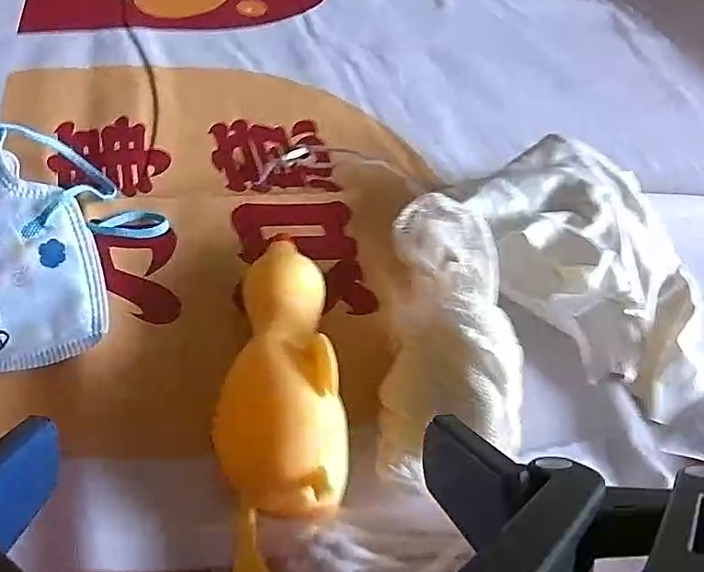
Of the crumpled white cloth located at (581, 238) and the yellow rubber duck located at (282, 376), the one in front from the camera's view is the yellow rubber duck.
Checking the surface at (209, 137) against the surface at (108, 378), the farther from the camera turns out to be the surface at (209, 137).
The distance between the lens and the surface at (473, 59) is 42.2 cm.
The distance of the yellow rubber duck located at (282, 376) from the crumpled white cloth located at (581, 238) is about 14.4 cm.
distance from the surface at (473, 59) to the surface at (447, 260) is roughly 22.5 cm
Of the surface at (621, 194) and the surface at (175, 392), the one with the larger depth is the surface at (621, 194).
